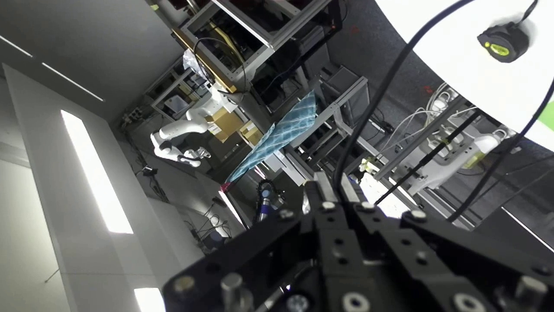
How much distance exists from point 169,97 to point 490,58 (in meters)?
5.03

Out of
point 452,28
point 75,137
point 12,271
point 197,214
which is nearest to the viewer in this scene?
point 452,28

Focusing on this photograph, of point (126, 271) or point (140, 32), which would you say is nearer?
point (126, 271)

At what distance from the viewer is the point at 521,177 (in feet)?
9.74

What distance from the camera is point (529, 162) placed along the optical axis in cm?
272.9

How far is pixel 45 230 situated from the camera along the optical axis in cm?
243.9

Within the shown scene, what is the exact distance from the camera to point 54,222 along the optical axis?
2573 mm

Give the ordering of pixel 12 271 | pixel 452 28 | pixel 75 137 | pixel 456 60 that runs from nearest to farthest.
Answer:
pixel 452 28 < pixel 456 60 < pixel 12 271 < pixel 75 137

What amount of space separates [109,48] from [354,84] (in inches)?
134.89

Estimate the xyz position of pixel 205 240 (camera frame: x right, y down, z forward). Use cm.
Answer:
(-120.7, 138.1, 526.2)

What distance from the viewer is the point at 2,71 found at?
11.552 ft

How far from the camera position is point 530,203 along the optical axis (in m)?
3.14

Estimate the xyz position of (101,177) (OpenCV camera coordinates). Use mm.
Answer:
(-2008, 231, 3603)

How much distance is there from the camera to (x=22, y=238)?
224.3 cm

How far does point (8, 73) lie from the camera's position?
11.510ft

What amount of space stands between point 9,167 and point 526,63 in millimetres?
3366

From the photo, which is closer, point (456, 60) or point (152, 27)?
point (456, 60)

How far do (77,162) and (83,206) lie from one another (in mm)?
680

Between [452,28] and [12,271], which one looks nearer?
[452,28]

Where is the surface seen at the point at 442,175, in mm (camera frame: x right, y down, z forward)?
(1247, 133, 2381)

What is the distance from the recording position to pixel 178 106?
519.2 centimetres

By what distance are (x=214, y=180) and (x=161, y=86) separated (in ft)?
7.25

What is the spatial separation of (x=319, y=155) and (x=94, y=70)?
3.57 metres
